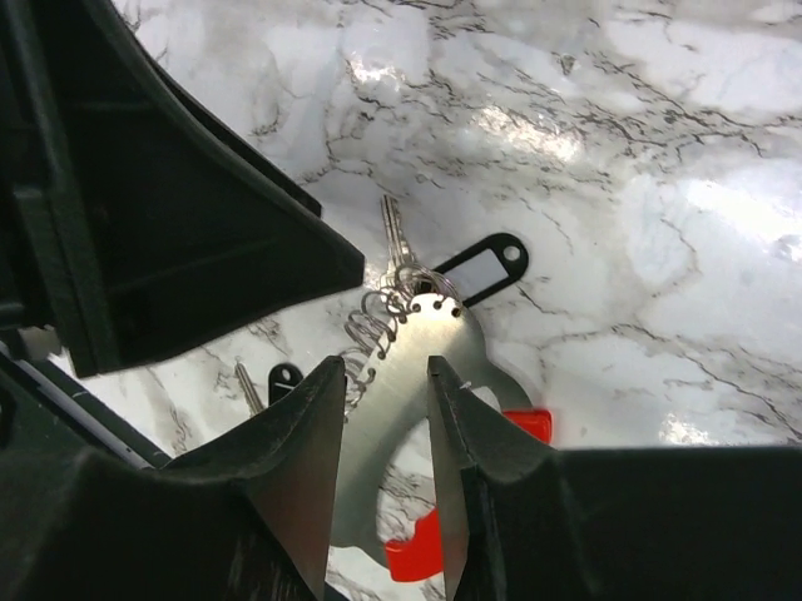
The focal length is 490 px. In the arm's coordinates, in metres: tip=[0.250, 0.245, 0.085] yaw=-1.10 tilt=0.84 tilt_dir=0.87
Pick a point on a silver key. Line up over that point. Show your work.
Silver key: at (402, 256)
Going straight down, the gripper lands at: (454, 330)
Offset right in the picture ≈ -0.024 m
Offset up in the picture ≈ 0.032 m
Picture right, in the arm's axes = (cos(yaw), sin(yaw)) = (cos(-1.10), sin(-1.10)) = (0.454, -0.891)
Picture up, in the arm's axes = (-sin(yaw), cos(yaw)) = (0.891, 0.454)
Move = offset right * picture right + offset up * picture up = -0.024 * (0.454, -0.891) + 0.032 * (0.891, 0.454) = (0.018, 0.036) m
Goal = tip + move = (0.250, 0.245) + (0.018, 0.036) = (0.268, 0.281) m
Length of the move = sqrt(0.018^2 + 0.036^2) = 0.040 m
Lined up before the move (within 0.02 m)? 0.040 >= 0.02, so no
